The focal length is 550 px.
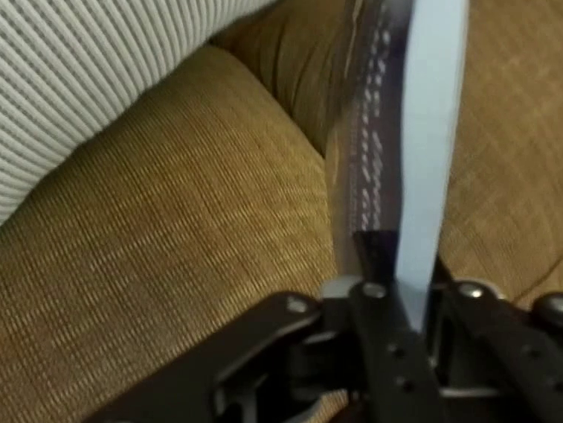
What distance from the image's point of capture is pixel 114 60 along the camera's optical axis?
342 millimetres

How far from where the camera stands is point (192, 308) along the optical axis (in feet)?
1.36

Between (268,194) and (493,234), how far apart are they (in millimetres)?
252

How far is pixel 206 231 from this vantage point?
444 mm

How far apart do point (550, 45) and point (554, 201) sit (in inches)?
7.17

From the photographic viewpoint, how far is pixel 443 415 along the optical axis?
7.9cm

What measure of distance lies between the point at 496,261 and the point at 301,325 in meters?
0.51

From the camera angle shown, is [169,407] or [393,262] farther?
[393,262]

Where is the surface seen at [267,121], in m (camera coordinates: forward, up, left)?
(0.536, 0.089, 0.014)

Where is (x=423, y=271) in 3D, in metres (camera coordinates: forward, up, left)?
(0.136, -0.015, -0.036)

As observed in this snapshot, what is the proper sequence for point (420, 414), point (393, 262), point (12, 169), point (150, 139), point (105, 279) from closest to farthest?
point (420, 414) < point (393, 262) < point (12, 169) < point (105, 279) < point (150, 139)

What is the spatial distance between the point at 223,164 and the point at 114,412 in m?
0.40

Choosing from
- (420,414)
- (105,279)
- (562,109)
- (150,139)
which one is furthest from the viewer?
(562,109)

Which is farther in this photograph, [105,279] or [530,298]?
[530,298]

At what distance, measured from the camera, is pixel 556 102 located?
599 mm

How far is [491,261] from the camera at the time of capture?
569 millimetres

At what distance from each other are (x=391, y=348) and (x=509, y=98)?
1.836 feet

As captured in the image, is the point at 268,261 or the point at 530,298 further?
the point at 530,298

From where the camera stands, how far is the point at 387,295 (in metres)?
0.13

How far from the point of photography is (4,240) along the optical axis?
16.47 inches

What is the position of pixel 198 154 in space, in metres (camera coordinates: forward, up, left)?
(0.476, 0.050, 0.072)

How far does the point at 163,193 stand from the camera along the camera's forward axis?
1.477 feet

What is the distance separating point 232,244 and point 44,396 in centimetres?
17.2
